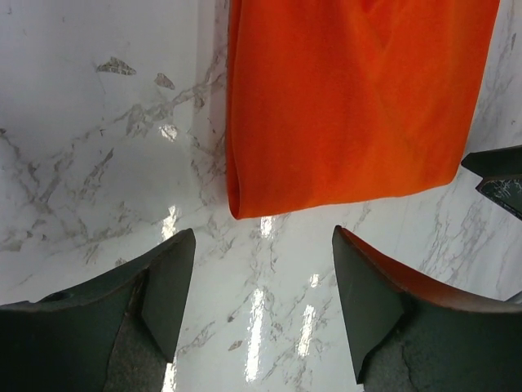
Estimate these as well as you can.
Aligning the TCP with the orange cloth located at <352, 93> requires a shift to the right.
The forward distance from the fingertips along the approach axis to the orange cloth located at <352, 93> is 6 cm.
